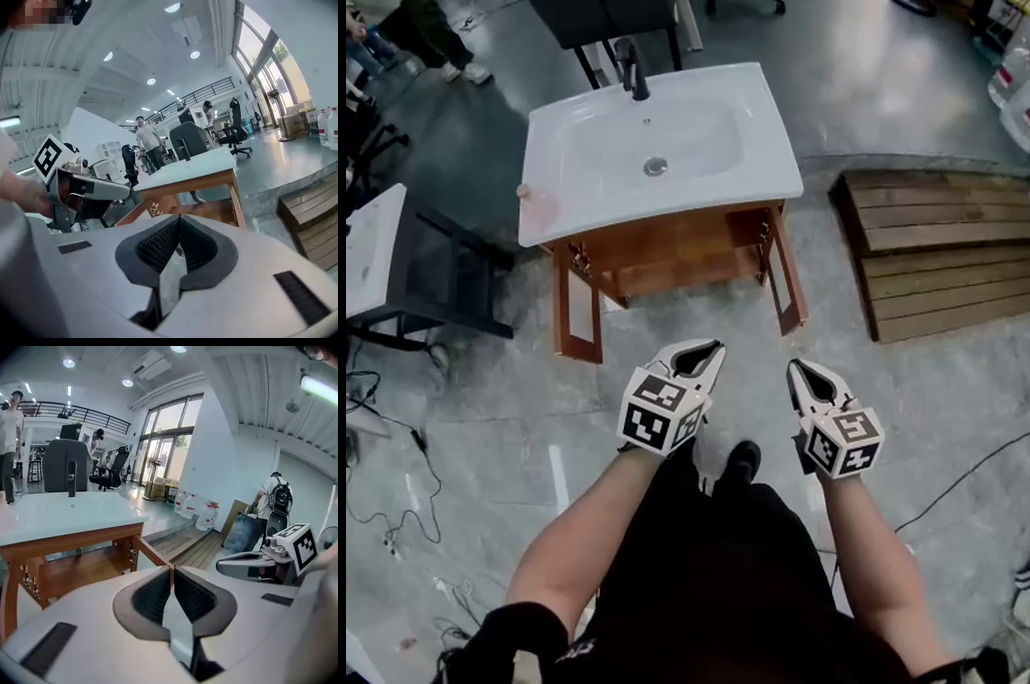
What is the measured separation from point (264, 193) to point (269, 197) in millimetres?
73

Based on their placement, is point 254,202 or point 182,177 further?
point 254,202

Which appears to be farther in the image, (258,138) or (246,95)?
(246,95)

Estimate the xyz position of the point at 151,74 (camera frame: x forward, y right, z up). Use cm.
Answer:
(503.2, -131.2, 620.8)

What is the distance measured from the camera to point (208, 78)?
4571mm

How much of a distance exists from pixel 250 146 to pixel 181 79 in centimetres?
646.7

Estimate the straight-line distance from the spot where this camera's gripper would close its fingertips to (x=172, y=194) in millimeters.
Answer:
449

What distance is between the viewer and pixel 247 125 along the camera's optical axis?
360.7 cm

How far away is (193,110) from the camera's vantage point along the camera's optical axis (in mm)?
1708

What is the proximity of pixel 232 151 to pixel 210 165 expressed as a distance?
5.855 feet

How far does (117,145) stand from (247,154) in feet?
15.333

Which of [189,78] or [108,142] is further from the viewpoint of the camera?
[189,78]

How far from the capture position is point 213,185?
1.408 ft

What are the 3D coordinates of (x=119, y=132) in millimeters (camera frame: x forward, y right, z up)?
(4546, -2487, 1779)

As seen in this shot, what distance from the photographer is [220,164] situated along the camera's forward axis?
1.230 feet

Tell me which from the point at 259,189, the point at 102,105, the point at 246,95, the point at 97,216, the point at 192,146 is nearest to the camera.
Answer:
the point at 97,216

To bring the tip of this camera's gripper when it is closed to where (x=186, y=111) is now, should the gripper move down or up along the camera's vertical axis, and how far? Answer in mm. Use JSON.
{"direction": "up", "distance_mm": 1146}

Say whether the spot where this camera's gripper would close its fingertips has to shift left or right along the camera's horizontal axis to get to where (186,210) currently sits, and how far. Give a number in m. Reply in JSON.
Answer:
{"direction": "right", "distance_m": 0.133}

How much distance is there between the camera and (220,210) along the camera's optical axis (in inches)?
22.94

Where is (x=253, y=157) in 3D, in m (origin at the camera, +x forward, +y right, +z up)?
(1.378, 1.455, 0.192)

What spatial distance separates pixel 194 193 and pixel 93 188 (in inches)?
25.18

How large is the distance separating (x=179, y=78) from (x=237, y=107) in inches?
246.69

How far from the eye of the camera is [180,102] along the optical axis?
608.1 cm

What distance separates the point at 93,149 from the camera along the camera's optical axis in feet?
10.410

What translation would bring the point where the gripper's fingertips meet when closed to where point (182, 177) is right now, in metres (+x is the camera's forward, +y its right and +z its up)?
(0.357, 0.059, 0.010)

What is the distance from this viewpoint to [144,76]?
16.482ft

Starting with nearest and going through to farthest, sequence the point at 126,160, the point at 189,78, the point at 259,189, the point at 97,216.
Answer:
1. the point at 97,216
2. the point at 259,189
3. the point at 126,160
4. the point at 189,78
